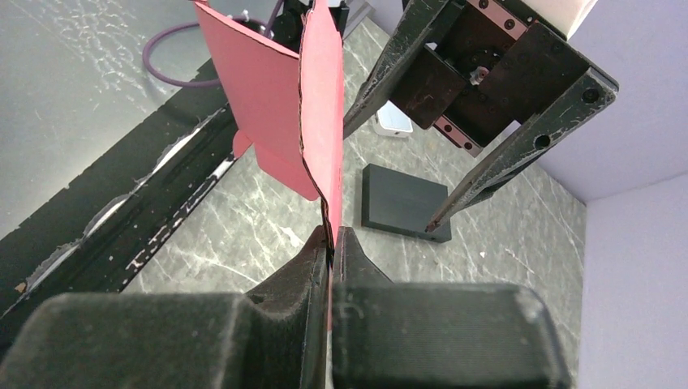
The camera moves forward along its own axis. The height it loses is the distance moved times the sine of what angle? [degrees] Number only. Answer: 55
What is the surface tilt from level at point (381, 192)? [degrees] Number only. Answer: 0
